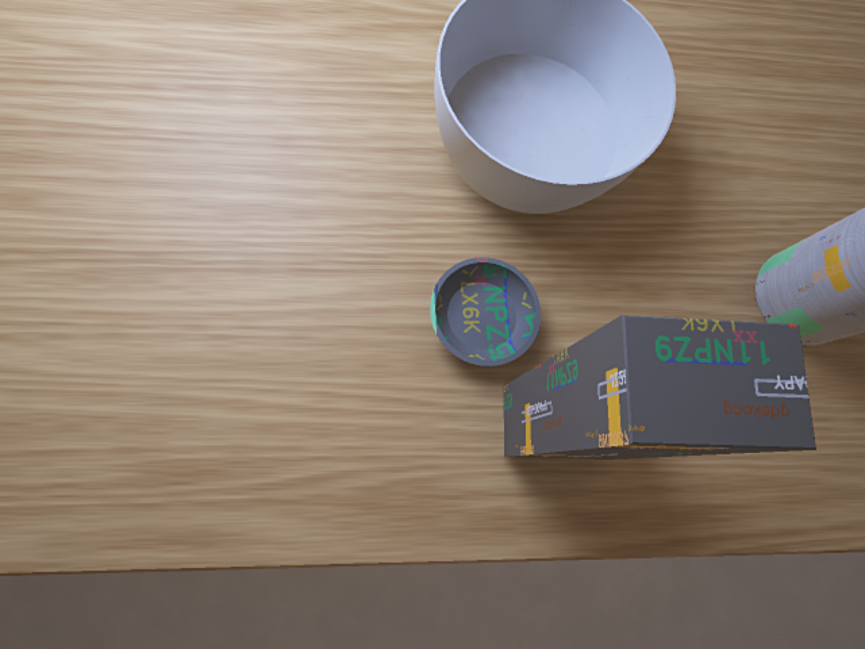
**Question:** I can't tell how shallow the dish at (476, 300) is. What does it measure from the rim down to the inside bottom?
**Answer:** 1.3 cm.

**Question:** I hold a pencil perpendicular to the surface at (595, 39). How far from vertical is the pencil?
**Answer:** 79°.

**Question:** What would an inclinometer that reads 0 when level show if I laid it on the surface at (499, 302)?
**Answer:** 0°.

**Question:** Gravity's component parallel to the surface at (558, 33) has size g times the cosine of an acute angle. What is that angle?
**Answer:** 13°.

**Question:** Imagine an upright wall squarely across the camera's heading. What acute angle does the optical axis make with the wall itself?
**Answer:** 16°.

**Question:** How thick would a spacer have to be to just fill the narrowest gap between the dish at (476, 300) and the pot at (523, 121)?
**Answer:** 4.1 cm.

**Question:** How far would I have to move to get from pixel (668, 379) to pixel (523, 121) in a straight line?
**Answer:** 29.4 cm.

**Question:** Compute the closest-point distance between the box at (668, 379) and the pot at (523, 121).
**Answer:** 11.7 cm.

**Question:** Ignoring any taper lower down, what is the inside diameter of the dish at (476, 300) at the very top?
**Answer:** 6.9 cm.

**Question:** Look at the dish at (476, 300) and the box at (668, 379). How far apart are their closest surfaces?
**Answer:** 1.3 cm.

